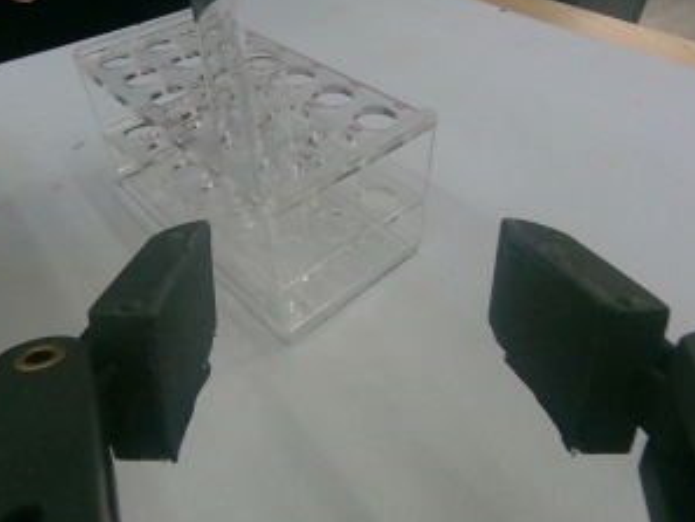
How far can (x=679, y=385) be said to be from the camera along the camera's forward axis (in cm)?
6.9

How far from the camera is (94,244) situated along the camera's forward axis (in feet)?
0.81

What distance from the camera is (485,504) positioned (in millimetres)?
166

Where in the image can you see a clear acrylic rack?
(291, 202)

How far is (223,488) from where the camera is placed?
0.17 metres

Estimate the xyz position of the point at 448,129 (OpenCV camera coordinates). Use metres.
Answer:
(0.062, -0.081, 0.318)

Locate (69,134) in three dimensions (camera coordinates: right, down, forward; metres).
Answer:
(-0.177, -0.080, 0.313)

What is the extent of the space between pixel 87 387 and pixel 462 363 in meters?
0.16

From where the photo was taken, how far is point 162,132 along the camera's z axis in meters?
0.19

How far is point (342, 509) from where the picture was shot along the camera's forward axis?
16.3 centimetres

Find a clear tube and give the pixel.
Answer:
[237, 111]

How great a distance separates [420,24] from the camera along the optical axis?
1.398 feet

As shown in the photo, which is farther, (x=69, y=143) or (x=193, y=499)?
(x=69, y=143)

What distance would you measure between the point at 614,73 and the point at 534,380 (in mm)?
351

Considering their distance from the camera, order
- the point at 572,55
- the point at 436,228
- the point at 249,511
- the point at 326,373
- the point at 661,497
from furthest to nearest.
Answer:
the point at 572,55 > the point at 436,228 > the point at 326,373 > the point at 249,511 > the point at 661,497

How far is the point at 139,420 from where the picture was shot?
0.240 ft

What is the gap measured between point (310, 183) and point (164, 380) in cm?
10.2

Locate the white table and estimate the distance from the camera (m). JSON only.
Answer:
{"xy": [583, 132], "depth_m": 0.316}

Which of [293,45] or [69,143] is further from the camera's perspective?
[293,45]

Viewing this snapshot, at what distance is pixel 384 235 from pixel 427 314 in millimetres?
47
